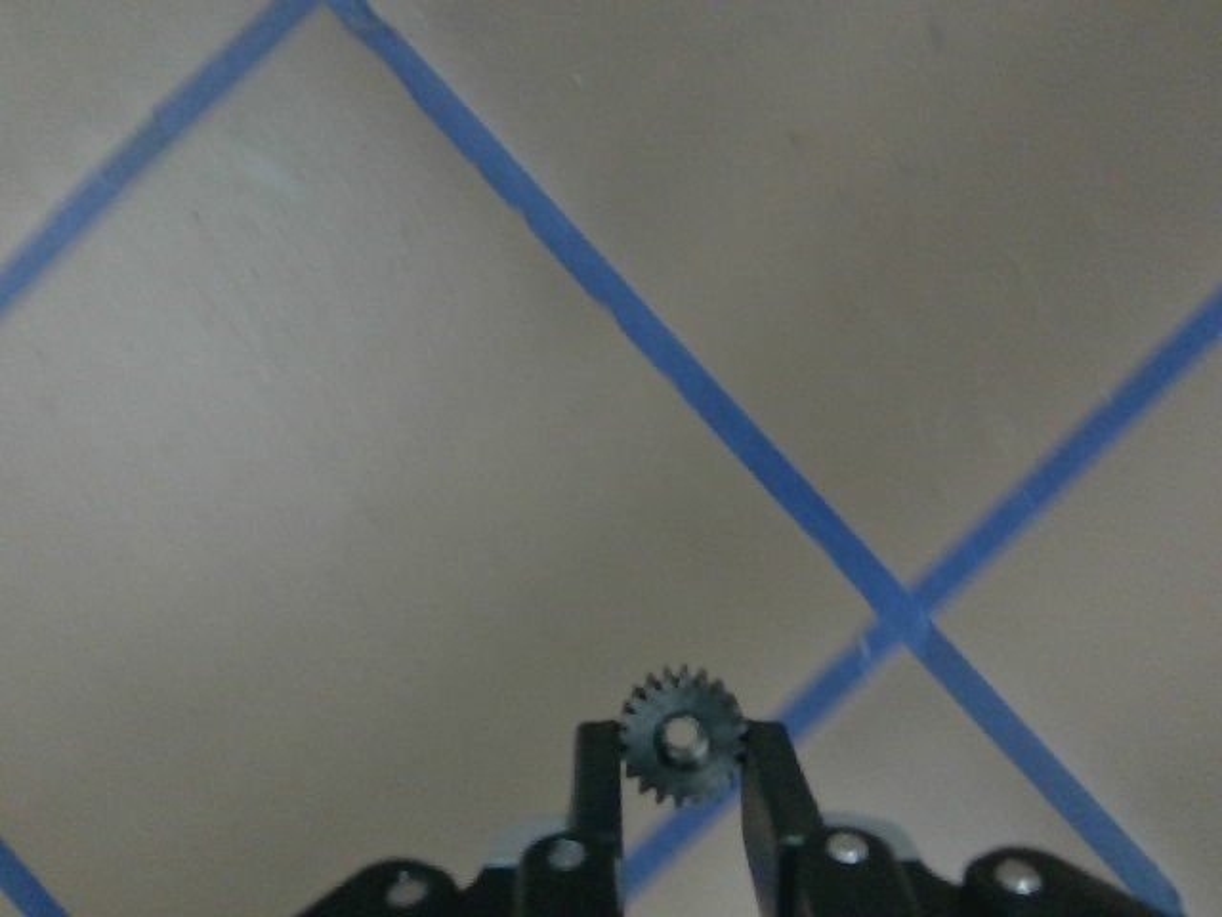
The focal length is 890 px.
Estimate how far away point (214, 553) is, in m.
0.26
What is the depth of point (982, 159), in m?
0.25
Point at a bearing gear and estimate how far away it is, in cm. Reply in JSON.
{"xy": [663, 736], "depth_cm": 14.6}
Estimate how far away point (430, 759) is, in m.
0.26
